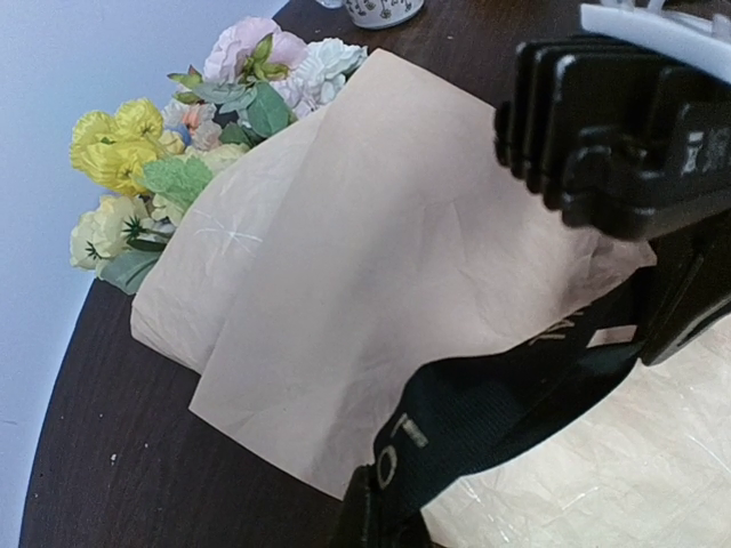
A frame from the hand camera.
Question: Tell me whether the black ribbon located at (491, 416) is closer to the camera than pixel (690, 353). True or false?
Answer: true

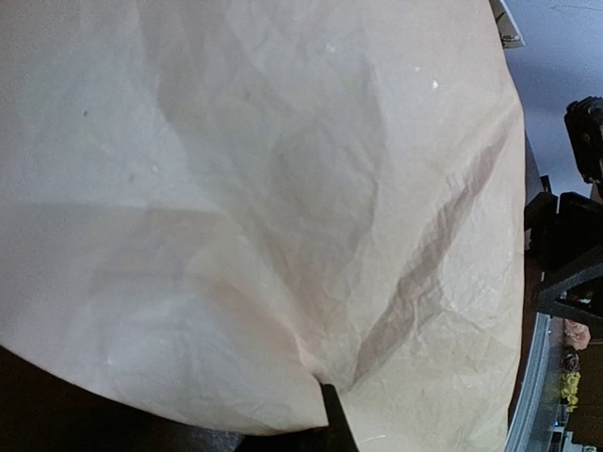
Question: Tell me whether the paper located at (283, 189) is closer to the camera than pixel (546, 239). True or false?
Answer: true

